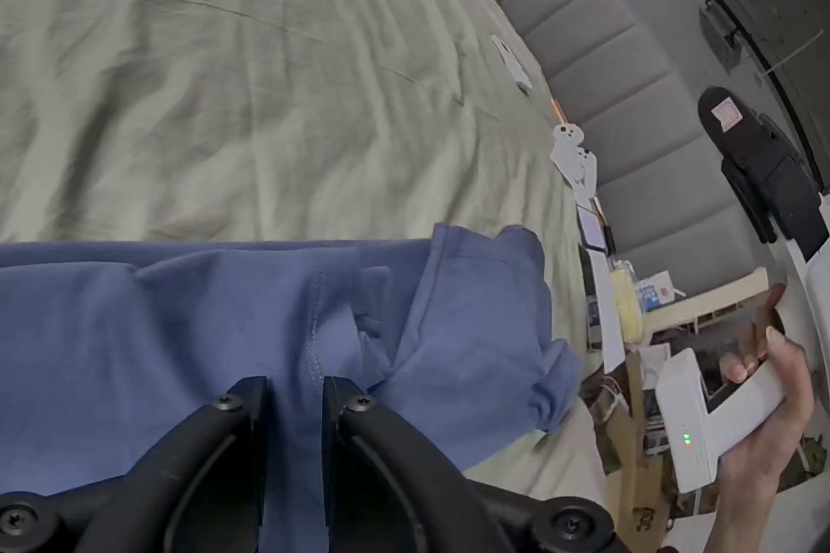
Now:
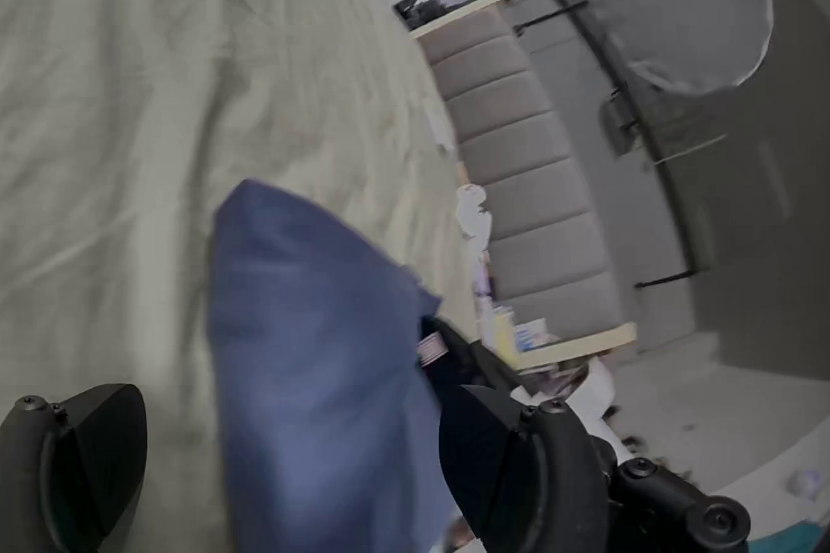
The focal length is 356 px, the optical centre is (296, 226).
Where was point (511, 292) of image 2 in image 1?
[630, 243]
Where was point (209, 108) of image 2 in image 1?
[103, 117]
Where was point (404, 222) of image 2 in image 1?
[444, 180]
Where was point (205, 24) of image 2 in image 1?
[109, 37]
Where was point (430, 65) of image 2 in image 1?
[496, 1]
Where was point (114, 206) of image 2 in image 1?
out of view
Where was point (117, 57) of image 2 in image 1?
[6, 106]
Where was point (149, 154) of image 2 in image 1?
[28, 180]
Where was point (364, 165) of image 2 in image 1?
[368, 123]
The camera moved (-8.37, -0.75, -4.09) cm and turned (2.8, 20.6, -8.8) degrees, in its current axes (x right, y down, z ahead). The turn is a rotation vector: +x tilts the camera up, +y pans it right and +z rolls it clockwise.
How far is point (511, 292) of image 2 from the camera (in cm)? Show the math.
In image 1: (630, 243)
Lens distortion: too large to triangulate
Depth ≈ 82.2 cm
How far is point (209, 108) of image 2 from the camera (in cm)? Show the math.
In image 1: (103, 117)
Lens distortion: too large to triangulate
Depth ≈ 14.3 cm
